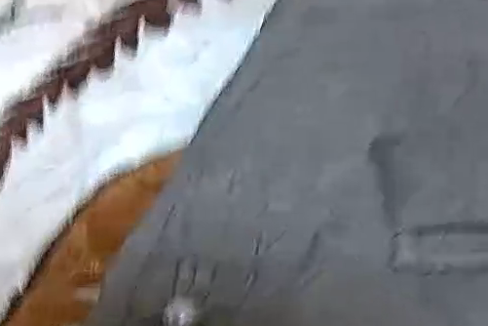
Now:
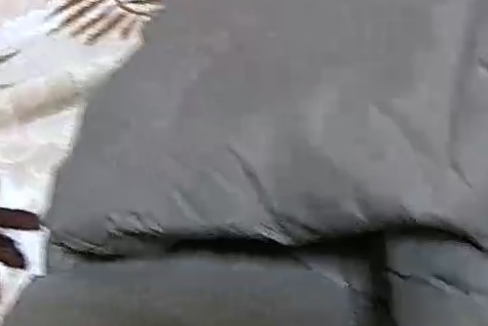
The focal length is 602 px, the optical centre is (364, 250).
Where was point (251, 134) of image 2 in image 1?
out of view
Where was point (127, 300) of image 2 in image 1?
out of view
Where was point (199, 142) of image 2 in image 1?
out of view
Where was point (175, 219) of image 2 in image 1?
out of view
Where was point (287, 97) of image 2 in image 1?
out of view
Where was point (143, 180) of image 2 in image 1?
out of view
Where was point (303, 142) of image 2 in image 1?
out of view
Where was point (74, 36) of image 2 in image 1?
out of view
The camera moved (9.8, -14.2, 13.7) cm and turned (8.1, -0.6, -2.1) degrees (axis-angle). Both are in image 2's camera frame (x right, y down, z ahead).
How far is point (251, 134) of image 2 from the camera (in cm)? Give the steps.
Same point in image 1: out of view, so can't triangulate
Depth ≈ 15.7 cm
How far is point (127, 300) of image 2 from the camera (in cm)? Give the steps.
Same point in image 1: out of view, so can't triangulate
Depth ≈ 16.2 cm
